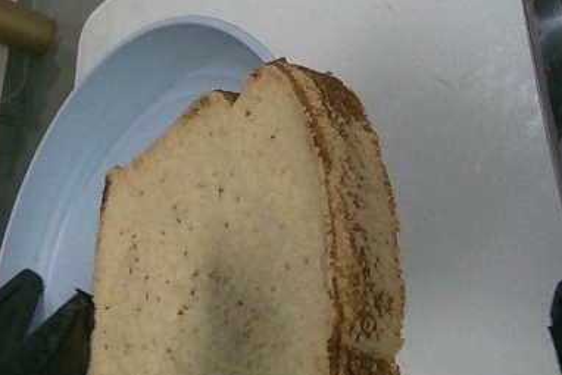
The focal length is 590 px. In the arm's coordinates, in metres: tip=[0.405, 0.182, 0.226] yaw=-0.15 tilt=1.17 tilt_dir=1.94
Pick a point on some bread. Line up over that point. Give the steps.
Bread: pixel (247, 294)
Going straight down, the gripper lands at: (299, 300)
Gap right in the picture: about -0.016 m
Gap up in the picture: about 0.004 m
Picture right, in the arm's axes = (cos(yaw), sin(yaw)) = (cos(-0.15), sin(-0.15)) = (0.989, -0.149)
Picture up, in the arm's axes = (-sin(yaw), cos(yaw)) = (0.149, 0.989)
Move = gap right * picture right + gap up * picture up = -0.016 * (0.989, -0.149) + 0.004 * (0.149, 0.989) = (-0.015, 0.006) m
Goal = tip + move = (0.405, 0.182) + (-0.015, 0.006) = (0.390, 0.188) m
Distance to move = sqrt((-0.015)^2 + 0.006^2) = 0.016 m
Lined up already (within 0.02 m)? 0.016 < 0.02, so yes
